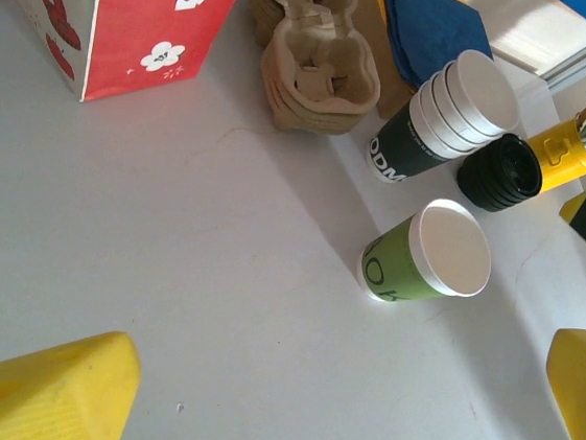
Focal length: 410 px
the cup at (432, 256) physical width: 78 mm.
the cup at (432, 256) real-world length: 120 mm.
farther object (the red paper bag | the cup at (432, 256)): The cup.
